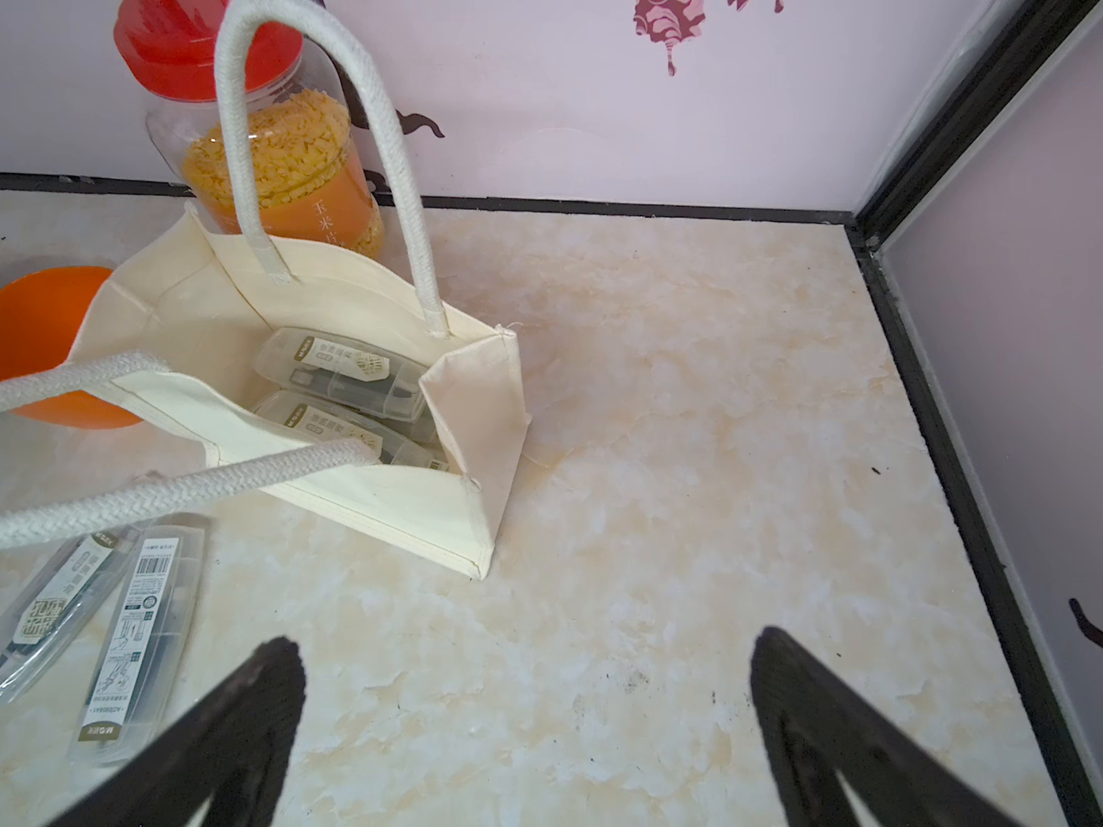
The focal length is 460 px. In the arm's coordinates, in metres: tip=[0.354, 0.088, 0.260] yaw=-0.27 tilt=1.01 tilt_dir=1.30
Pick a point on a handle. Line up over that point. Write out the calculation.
Handle: at (343, 47)
Going straight down, the gripper lands at: (527, 690)
Offset right in the image ≈ -0.070 m
Offset up in the image ≈ 0.187 m
Image right, in the arm's axes = (cos(yaw), sin(yaw)) = (cos(-0.27), sin(-0.27)) = (0.964, -0.267)
Image up, in the arm's axes = (-sin(yaw), cos(yaw)) = (0.267, 0.964)
Move = offset right * image right + offset up * image up = -0.070 * (0.964, -0.267) + 0.187 * (0.267, 0.964) = (-0.018, 0.199) m
Goal = tip + move = (0.354, 0.088) + (-0.018, 0.199) = (0.336, 0.287) m
Distance to move = sqrt((-0.018)^2 + 0.199^2) = 0.200 m
Lined up before the move (within 0.02 m)? 0.200 >= 0.02, so no
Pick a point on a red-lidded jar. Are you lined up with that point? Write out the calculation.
Red-lidded jar: at (316, 202)
Going straight down, the gripper lands at: (527, 690)
Offset right in the image ≈ -0.169 m
Offset up in the image ≈ 0.304 m
Image right, in the arm's axes = (cos(yaw), sin(yaw)) = (cos(-0.27), sin(-0.27)) = (0.964, -0.267)
Image up, in the arm's axes = (-sin(yaw), cos(yaw)) = (0.267, 0.964)
Move = offset right * image right + offset up * image up = -0.169 * (0.964, -0.267) + 0.304 * (0.267, 0.964) = (-0.082, 0.338) m
Goal = tip + move = (0.354, 0.088) + (-0.082, 0.338) = (0.272, 0.426) m
Distance to move = sqrt((-0.082)^2 + 0.338^2) = 0.348 m
Lined up (within 0.02 m)? 0.348 >= 0.02, so no
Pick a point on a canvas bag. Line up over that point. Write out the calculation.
Canvas bag: at (191, 305)
Going straight down, the gripper lands at: (527, 690)
Offset right in the image ≈ -0.223 m
Offset up in the image ≈ 0.199 m
Image right, in the arm's axes = (cos(yaw), sin(yaw)) = (cos(-0.27), sin(-0.27)) = (0.964, -0.267)
Image up, in the arm's axes = (-sin(yaw), cos(yaw)) = (0.267, 0.964)
Move = offset right * image right + offset up * image up = -0.223 * (0.964, -0.267) + 0.199 * (0.267, 0.964) = (-0.162, 0.251) m
Goal = tip + move = (0.354, 0.088) + (-0.162, 0.251) = (0.192, 0.339) m
Distance to move = sqrt((-0.162)^2 + 0.251^2) = 0.299 m
Lined up before the move (within 0.02 m)? 0.299 >= 0.02, so no
